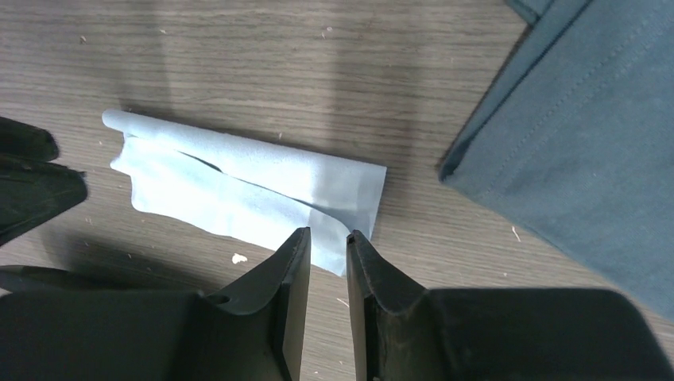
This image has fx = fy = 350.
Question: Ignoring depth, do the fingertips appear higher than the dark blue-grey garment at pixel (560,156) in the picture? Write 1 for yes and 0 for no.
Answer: 0.

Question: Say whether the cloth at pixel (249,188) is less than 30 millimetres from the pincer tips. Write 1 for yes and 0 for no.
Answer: 0

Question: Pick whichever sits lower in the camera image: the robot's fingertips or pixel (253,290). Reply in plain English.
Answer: In the camera image, pixel (253,290) appears lower than the robot's fingertips.

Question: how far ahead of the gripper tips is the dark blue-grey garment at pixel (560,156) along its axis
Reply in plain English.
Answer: The axial distance from the jaws to the dark blue-grey garment at pixel (560,156) is 0.7 centimetres.

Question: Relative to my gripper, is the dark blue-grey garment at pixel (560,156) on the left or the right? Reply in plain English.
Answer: With the gripper as reference, the dark blue-grey garment at pixel (560,156) sits to the right.

